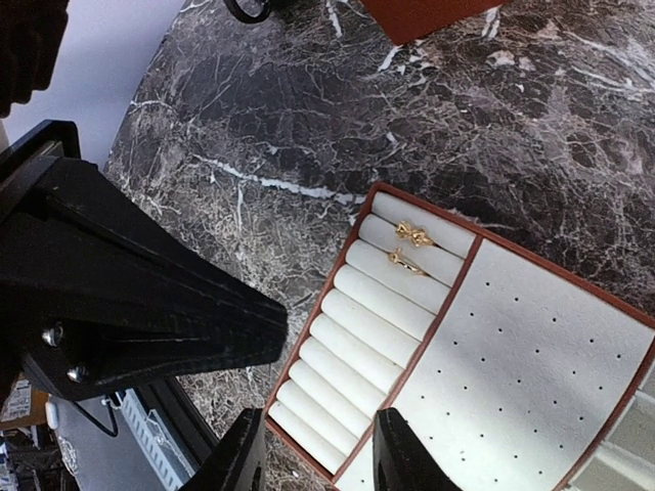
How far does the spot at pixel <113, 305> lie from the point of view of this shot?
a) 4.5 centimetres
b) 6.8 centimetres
b

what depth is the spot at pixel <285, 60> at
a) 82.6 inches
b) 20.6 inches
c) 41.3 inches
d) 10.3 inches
d

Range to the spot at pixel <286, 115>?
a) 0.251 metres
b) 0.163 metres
a

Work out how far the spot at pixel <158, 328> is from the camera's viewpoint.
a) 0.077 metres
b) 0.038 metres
a

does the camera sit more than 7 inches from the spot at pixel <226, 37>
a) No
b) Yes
b

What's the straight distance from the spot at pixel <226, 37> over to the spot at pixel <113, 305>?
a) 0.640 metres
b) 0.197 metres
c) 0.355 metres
c

